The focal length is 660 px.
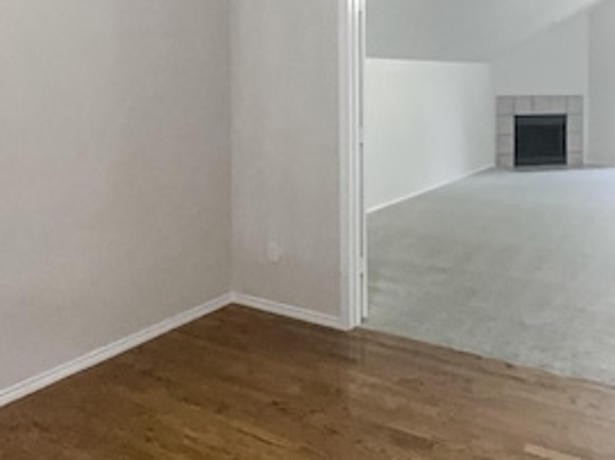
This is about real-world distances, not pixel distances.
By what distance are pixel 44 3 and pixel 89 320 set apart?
4.93 feet

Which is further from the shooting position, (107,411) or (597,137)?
(597,137)

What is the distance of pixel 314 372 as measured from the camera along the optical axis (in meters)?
3.17

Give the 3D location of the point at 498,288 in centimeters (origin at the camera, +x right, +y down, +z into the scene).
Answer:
(125, 37, 424)

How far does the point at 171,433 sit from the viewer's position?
105 inches

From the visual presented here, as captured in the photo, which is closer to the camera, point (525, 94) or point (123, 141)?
point (123, 141)

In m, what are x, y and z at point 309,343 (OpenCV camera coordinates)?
(0.02, 0.58, 3.52)

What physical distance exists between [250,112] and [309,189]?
0.62 metres

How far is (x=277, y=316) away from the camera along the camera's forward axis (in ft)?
12.9

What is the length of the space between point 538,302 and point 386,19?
321 cm

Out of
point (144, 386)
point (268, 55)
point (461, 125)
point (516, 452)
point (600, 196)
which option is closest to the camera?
point (516, 452)

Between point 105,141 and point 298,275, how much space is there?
1.30 metres

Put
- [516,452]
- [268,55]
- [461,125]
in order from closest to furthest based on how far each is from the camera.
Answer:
[516,452] → [268,55] → [461,125]

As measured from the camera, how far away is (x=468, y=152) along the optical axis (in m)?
9.07

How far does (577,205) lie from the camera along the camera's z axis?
22.4 ft

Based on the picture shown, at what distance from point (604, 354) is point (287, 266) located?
5.79 feet

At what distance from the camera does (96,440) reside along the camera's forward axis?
8.65 feet

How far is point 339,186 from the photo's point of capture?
11.7 ft

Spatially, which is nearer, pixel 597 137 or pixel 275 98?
pixel 275 98

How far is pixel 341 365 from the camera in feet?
10.6

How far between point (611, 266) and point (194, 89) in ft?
10.3

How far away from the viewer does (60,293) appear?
316cm

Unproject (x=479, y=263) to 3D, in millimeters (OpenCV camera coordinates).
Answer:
(1281, 236, 4809)
